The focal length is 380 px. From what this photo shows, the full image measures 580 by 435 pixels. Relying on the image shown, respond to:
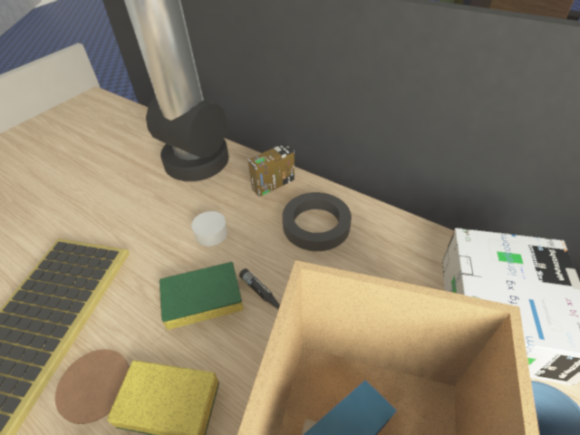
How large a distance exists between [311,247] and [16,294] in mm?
440

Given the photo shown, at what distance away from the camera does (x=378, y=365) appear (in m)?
0.469

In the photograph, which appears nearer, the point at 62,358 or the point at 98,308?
the point at 62,358

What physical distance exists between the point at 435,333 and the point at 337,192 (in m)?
0.354

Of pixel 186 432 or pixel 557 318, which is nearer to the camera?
pixel 186 432

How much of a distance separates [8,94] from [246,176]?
618 millimetres

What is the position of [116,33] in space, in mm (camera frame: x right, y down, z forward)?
(-478, -503, 1026)

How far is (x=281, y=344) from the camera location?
333 mm

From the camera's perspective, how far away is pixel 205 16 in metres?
0.806

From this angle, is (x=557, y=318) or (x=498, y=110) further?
(x=498, y=110)

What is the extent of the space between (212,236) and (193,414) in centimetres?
26.5

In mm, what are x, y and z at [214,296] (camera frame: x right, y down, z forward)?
(-104, 109, 516)

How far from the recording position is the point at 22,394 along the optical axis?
1.442 ft

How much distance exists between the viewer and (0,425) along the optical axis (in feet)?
1.366

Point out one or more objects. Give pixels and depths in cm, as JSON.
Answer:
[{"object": "sponge", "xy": [164, 400], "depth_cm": 42.2}, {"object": "coaster", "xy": [91, 386], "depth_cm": 45.8}, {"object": "cap", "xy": [209, 228], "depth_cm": 60.7}, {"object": "marker", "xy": [258, 287], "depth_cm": 53.8}]

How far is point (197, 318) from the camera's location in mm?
511

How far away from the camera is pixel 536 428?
271 mm

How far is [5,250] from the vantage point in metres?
0.620
